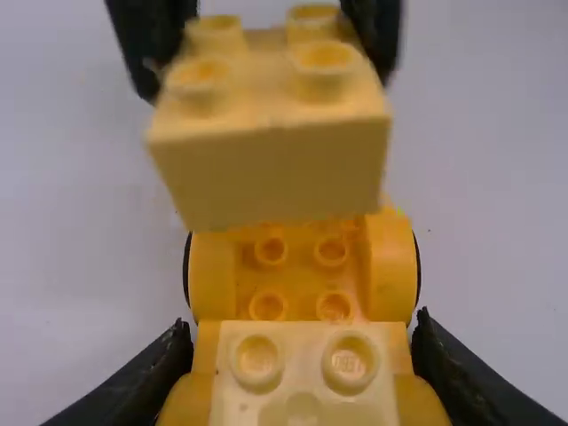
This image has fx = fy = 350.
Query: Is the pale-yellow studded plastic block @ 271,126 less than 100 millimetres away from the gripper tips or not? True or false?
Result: true
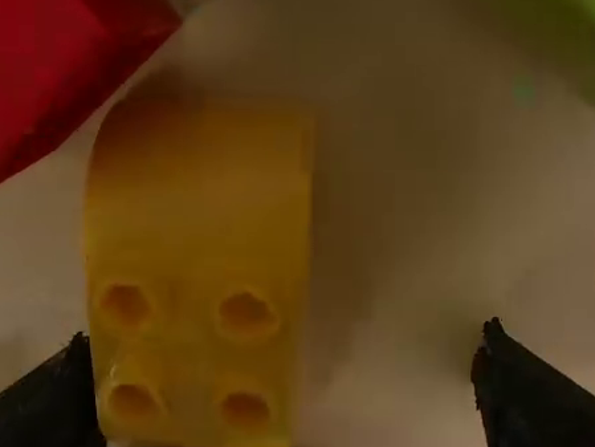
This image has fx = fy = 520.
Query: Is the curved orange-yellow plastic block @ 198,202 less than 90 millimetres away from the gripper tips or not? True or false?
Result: true
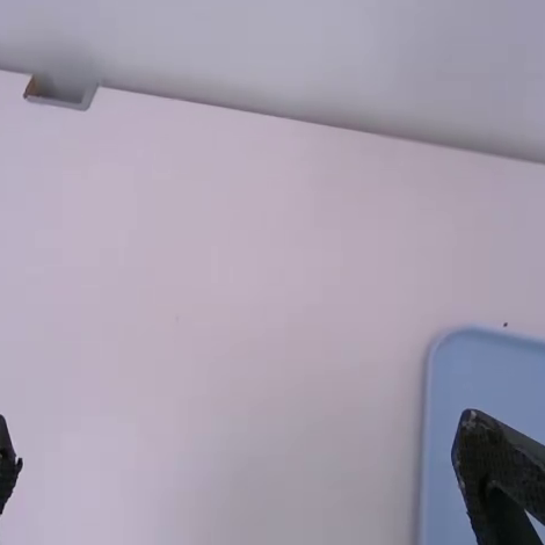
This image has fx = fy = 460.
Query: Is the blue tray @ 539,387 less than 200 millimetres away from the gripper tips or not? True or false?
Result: false
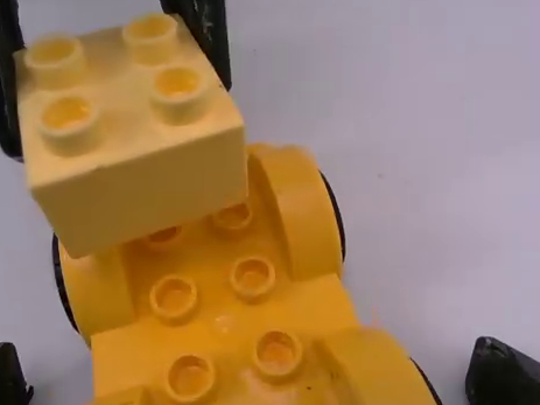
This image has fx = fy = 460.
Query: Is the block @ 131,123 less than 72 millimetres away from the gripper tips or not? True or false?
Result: true
